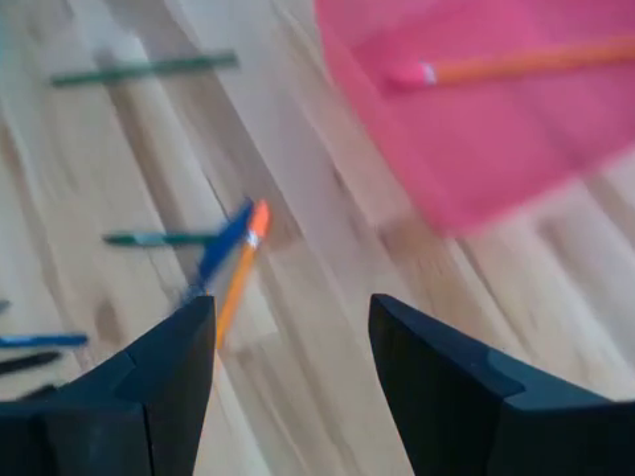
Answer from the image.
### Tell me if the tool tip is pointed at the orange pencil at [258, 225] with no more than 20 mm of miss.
No

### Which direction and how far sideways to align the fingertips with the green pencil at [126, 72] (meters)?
Approximately 0.120 m left.

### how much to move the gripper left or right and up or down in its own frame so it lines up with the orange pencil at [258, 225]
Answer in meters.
Shift 0.010 m left and 0.042 m down.

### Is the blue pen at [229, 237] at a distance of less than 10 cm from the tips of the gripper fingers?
No

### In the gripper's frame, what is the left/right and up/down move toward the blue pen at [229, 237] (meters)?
To line the gripper up with the blue pen at [229, 237] in its own frame, it should move 0.030 m left and 0.050 m down.

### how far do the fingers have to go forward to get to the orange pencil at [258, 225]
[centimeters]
The orange pencil at [258, 225] is 19.3 cm ahead.

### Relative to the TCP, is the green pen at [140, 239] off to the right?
No

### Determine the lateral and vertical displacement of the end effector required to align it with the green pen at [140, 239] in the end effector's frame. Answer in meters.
Move the gripper 0.097 m left and 0.056 m down.

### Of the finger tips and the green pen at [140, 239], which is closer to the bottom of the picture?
The finger tips are closer to the bottom edge than the green pen at [140, 239].

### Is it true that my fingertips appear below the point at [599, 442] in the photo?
No.

